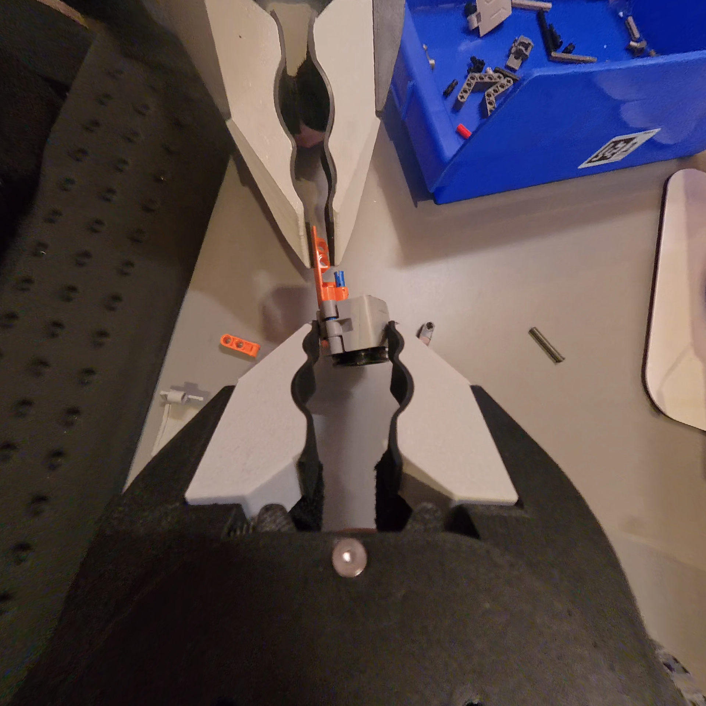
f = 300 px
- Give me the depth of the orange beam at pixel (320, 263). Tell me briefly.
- Somewhere near 147 mm.
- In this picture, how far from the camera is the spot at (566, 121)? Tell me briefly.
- Around 166 mm.
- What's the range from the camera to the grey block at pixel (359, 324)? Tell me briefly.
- Its depth is about 136 mm.
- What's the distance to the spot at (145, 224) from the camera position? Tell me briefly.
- The depth is 180 mm.
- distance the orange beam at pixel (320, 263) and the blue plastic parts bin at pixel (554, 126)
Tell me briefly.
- ~156 mm
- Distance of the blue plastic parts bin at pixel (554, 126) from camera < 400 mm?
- Yes.
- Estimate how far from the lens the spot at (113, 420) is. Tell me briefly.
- Roughly 162 mm from the viewpoint.
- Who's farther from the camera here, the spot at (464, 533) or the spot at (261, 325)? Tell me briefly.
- I'd go with the spot at (261, 325).
